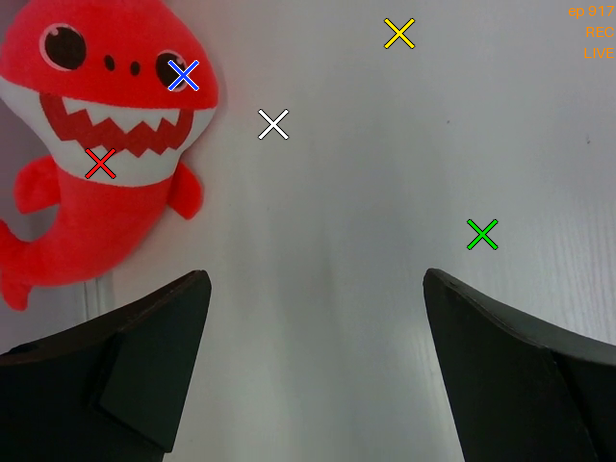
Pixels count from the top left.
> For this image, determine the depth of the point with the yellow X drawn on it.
About 26.0 centimeters
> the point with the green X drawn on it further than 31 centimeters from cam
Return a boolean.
False
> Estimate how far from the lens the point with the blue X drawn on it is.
About 23.0 centimeters
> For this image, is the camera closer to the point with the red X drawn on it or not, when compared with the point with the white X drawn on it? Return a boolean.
True
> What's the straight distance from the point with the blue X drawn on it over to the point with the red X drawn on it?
About 7.3 centimeters
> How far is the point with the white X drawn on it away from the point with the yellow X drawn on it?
About 10.7 centimeters
